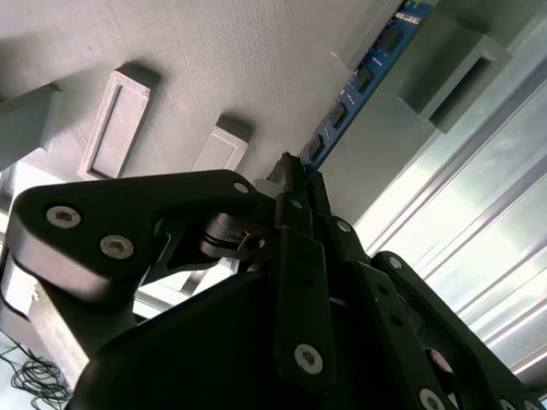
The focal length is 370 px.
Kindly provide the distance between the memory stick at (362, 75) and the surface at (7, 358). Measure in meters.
Roughly 1.840 m in a straight line.
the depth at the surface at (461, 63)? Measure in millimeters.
Somewhere near 134 mm.
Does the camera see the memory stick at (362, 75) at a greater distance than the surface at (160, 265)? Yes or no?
yes
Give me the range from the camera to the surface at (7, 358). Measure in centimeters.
The depth is 144.8 cm.
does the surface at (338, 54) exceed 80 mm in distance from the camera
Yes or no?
yes
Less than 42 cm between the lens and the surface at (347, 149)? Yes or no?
yes
